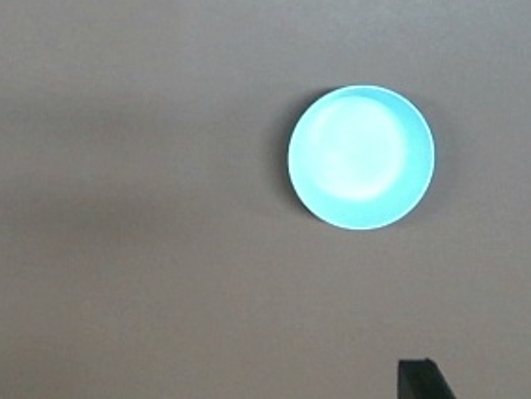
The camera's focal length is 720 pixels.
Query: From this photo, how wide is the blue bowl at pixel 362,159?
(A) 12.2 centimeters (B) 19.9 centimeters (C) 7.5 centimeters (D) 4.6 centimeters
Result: A
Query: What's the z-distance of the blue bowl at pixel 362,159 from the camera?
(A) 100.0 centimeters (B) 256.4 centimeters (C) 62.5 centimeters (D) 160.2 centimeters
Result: C
